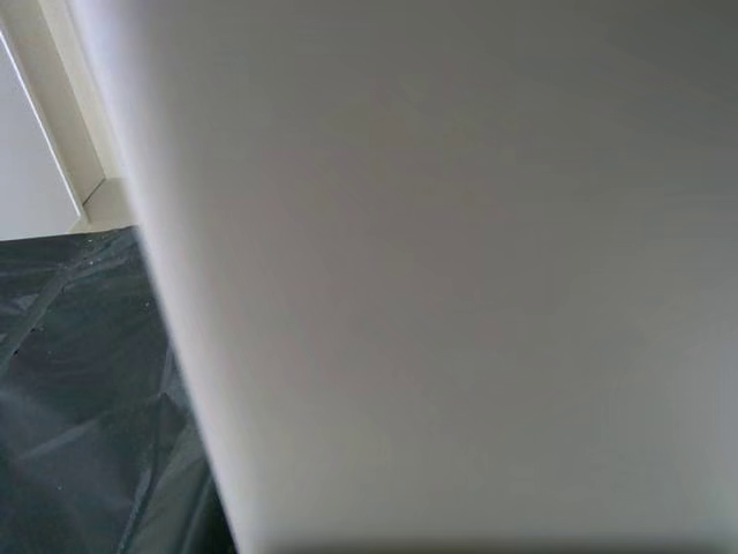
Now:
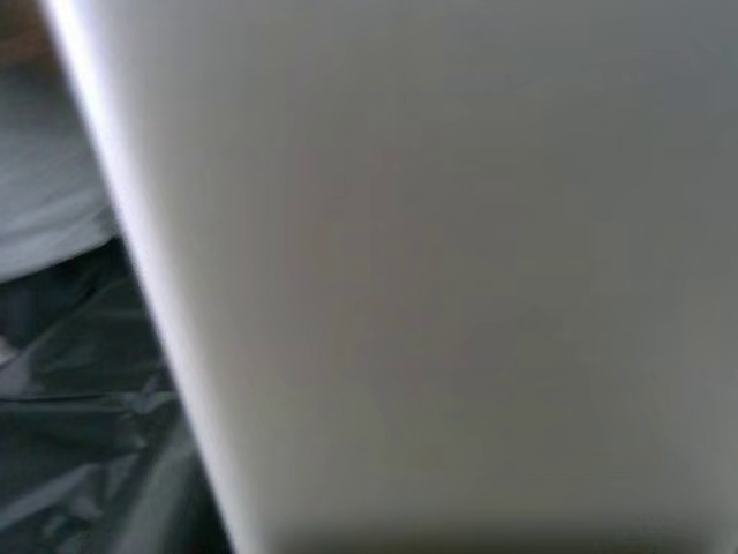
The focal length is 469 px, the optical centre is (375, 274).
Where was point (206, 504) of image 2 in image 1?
on the gripper
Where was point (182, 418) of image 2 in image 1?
on the gripper
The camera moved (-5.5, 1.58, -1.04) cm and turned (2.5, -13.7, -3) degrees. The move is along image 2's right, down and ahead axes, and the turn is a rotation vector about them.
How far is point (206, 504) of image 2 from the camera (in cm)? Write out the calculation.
Same point in image 1: it moves with the camera, so can't triangulate
Estimated depth ≈ 6.6 cm
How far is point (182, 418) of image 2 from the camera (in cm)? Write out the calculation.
Same point in image 1: it moves with the camera, so can't triangulate
Estimated depth ≈ 6.4 cm
